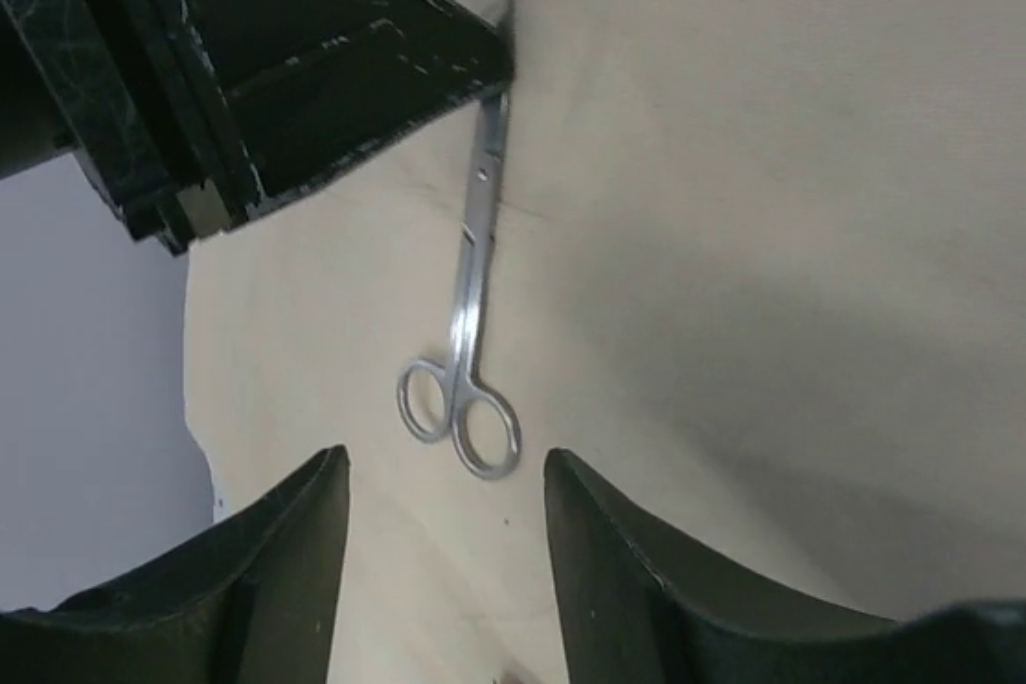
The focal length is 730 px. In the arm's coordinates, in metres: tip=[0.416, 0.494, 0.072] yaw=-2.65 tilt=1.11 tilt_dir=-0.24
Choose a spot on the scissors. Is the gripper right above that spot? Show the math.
Scissors: at (471, 322)
Going straight down, the gripper lands at: (612, 428)
Gap right in the image ≈ -0.056 m
Gap up in the image ≈ 0.019 m
Image right, in the arm's axes = (cos(yaw), sin(yaw)) = (cos(-2.65), sin(-2.65)) = (-0.882, -0.472)
Image up, in the arm's axes = (-sin(yaw), cos(yaw)) = (0.472, -0.882)
Move = gap right × image right + gap up × image up = -0.056 × (-0.882, -0.472) + 0.019 × (0.472, -0.882) = (0.058, 0.010) m
Goal = tip + move = (0.416, 0.494) + (0.058, 0.010) = (0.474, 0.504) m
Distance to move = √(0.058² + 0.010²) = 0.059 m
Lined up (within 0.02 m)? 0.059 ≥ 0.02, so no
